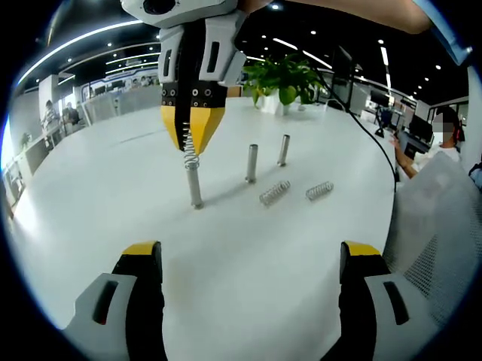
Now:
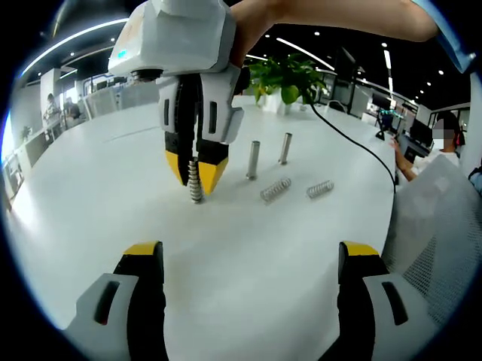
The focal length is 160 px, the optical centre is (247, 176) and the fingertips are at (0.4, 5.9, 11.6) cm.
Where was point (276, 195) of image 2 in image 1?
[275, 198]
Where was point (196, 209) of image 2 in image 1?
[196, 214]
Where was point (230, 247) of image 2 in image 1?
[230, 252]
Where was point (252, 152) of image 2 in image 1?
[250, 155]
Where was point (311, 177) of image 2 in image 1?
[310, 178]
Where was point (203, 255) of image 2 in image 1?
[204, 259]
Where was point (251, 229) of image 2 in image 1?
[251, 233]
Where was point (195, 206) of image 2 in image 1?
[194, 211]
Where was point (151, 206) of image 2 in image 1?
[151, 212]
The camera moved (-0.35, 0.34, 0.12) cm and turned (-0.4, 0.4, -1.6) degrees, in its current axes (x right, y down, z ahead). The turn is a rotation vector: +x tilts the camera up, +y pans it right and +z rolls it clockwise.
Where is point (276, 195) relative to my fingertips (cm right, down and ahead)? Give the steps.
Match in image 1: (275, 198)
Lens distortion: small
With the camera's turn undone = (275, 198) rotated by (0.4, -0.4, 1.6) degrees = (273, 198)
Shift in x = 273 - 276 = -3 px, too small to triangulate
Estimated depth ≈ 21.4 cm
Right of the camera ≈ 3.9 cm
Down from the camera ≈ 2.7 cm
Offset = (right, down, depth) - fingertips = (3.9, 2.7, 21.4) - (0.4, 5.9, 11.6) = (3.5, -3.2, 9.8) cm
Between the fingers? no
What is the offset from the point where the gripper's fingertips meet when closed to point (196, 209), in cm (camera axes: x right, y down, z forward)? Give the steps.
Match in image 1: (196, 214)
Lens distortion: small
With the camera's turn undone = (196, 214) rotated by (0.4, -0.4, 1.6) degrees = (194, 211)
Shift in x = 194 - 196 = -2 px, too small to triangulate
Estimated depth ≈ 18.2 cm
Right of the camera ≈ -6.0 cm
Down from the camera ≈ 4.0 cm
Offset = (right, down, depth) - fingertips = (-6.0, 4.0, 18.2) - (0.4, 5.9, 11.6) = (-6.4, -1.9, 6.6) cm
Between the fingers? no
